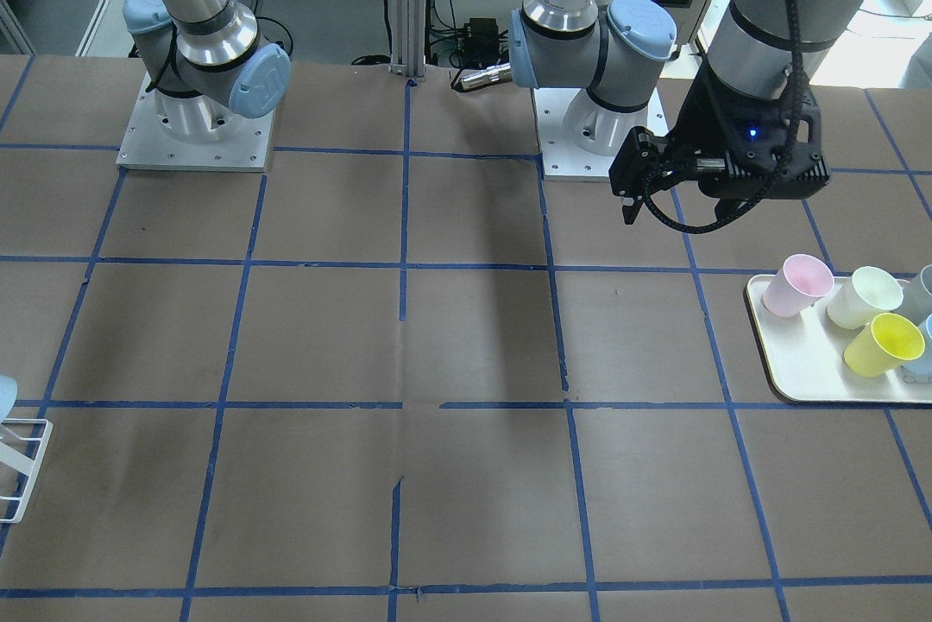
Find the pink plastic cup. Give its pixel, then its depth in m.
(802, 279), 0.939 m
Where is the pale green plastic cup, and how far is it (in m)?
(870, 291), 0.926 m
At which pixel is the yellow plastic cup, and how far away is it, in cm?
(891, 340), 88.6 cm
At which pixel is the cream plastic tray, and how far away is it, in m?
(802, 353), 0.922 m
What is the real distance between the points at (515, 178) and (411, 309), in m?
0.33
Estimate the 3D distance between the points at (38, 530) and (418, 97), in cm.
92.3
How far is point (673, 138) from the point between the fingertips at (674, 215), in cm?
10.5
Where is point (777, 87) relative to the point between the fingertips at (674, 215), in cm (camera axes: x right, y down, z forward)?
0.6, -5.8, -17.3
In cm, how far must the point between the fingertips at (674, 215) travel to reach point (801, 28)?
22.5
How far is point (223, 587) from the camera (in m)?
0.73
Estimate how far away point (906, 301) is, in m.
0.92
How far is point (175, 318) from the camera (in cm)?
90.5
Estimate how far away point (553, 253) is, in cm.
99.7
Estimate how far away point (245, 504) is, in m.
0.78
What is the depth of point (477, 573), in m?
0.75
